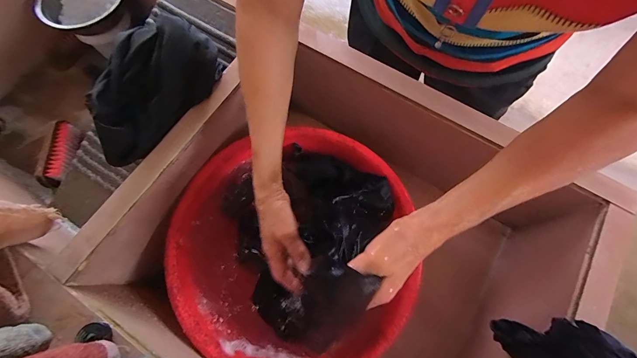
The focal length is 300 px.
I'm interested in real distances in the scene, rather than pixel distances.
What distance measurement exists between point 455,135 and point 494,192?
22.2cm

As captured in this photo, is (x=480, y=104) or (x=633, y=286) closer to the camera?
(x=480, y=104)

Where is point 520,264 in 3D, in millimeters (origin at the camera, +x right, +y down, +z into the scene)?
(362, 153, 534)

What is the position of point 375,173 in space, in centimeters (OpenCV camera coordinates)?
(9.3, -1.0, 48.0)

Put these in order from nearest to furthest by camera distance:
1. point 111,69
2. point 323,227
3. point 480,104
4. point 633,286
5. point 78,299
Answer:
point 78,299
point 111,69
point 323,227
point 480,104
point 633,286

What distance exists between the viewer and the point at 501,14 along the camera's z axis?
9.70 inches

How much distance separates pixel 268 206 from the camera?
373 mm

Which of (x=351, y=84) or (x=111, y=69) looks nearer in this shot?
(x=111, y=69)

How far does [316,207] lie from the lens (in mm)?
494

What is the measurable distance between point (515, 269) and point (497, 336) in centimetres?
21.4

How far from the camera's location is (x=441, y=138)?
1.604 ft

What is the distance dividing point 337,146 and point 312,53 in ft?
0.497

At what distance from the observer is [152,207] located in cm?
41.6

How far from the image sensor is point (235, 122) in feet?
1.599

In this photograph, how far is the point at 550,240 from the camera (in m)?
0.524

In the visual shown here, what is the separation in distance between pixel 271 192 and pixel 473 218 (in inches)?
9.03

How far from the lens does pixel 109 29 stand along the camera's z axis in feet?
2.015

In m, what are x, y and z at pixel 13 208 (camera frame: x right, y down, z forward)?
(-0.348, 0.034, 0.340)

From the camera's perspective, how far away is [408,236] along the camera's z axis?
0.274m

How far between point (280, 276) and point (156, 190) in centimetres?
20.4

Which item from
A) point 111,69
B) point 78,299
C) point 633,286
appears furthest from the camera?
point 633,286

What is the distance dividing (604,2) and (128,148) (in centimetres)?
48.2
